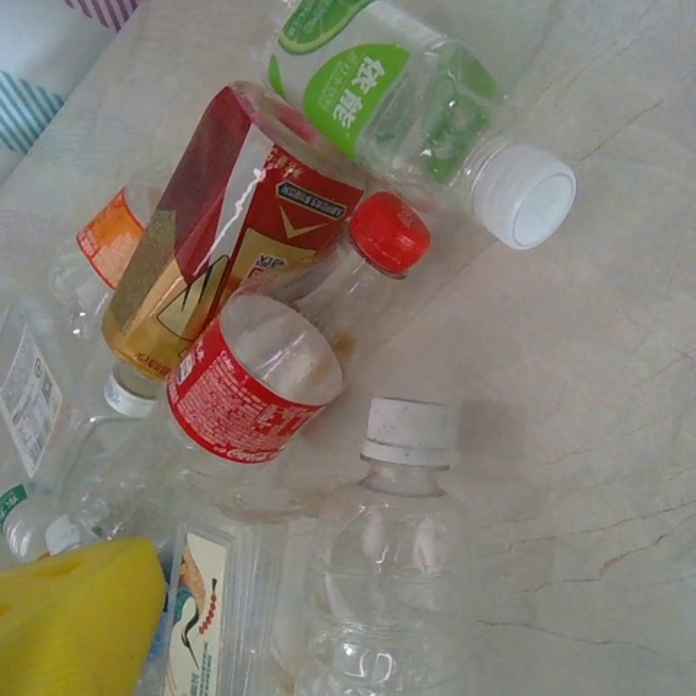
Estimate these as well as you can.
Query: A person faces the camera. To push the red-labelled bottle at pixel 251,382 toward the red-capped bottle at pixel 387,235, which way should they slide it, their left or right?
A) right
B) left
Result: B) left
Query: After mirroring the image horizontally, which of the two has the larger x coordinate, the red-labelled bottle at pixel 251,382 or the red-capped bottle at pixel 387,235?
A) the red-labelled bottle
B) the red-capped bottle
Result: A) the red-labelled bottle
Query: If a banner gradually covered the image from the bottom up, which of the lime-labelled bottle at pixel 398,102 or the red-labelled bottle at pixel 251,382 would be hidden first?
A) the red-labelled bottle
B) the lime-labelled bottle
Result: A) the red-labelled bottle
